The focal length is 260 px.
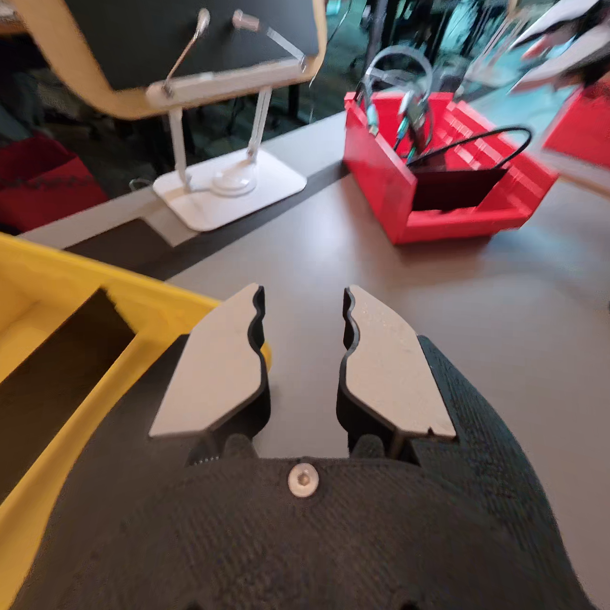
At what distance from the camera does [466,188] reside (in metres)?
0.406

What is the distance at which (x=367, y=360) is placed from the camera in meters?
0.082

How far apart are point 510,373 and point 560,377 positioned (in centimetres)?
5.7

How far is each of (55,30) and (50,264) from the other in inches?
7.45

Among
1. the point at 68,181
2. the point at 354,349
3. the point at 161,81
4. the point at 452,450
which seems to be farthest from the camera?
the point at 68,181

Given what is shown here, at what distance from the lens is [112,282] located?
0.207 metres

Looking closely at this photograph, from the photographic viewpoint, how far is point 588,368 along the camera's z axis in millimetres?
298

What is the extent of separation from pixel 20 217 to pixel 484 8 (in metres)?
5.377

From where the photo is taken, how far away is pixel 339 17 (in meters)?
4.691

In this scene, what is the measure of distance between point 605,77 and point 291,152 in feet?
2.668

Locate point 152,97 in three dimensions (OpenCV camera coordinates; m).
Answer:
(-0.152, -0.207, 0.255)

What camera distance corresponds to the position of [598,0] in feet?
0.980

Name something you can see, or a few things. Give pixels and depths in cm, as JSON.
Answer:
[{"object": "white stand", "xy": [231, 194], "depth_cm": 42.2}]

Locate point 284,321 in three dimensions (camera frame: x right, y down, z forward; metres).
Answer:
(-0.025, 0.020, 0.305)

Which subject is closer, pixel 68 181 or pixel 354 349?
pixel 354 349

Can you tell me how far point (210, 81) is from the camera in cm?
27.8

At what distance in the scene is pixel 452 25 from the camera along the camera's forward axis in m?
3.632

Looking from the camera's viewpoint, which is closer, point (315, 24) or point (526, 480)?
point (526, 480)
